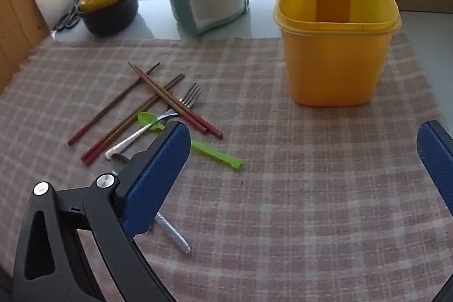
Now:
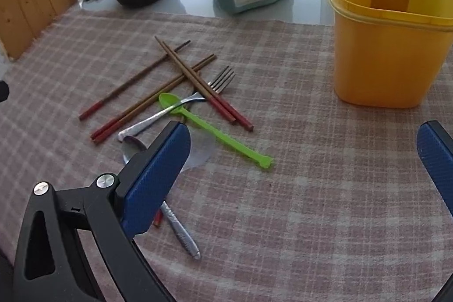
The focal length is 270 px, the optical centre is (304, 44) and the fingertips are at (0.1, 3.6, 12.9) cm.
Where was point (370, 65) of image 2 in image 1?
[317, 71]
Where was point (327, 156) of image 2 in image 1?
[289, 153]
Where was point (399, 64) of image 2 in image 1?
[341, 67]
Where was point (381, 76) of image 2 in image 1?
[328, 79]
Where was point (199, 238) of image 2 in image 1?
[187, 235]
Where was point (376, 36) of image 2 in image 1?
[318, 46]
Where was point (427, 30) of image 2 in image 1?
[361, 36]
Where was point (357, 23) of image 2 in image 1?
[299, 36]
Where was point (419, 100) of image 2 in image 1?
[369, 97]
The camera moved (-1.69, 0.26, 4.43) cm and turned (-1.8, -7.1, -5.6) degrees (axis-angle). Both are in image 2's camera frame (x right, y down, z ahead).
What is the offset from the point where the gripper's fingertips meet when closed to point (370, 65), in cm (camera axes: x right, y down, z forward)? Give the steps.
Same point in image 1: (317, 71)
Lens distortion: too large to triangulate
Estimated depth ≈ 26.9 cm
Right of the camera ≈ 6.8 cm
Down from the camera ≈ 2.2 cm
From the fingertips = (right, down, depth) - fingertips = (6.8, 2.2, 26.9) - (0.1, 3.6, 12.9) = (6.7, -1.4, 14.0) cm
Between the fingers? no
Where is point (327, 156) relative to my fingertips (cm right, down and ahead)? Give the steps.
Same point in image 1: (289, 153)
Lens distortion: too large to triangulate
Estimated depth ≈ 26.9 cm
Right of the camera ≈ 2.5 cm
Down from the camera ≈ 11.9 cm
From the fingertips = (right, down, depth) - fingertips = (2.5, 11.9, 26.9) - (0.1, 3.6, 12.9) = (2.4, 8.3, 14.0) cm
Between the fingers? no
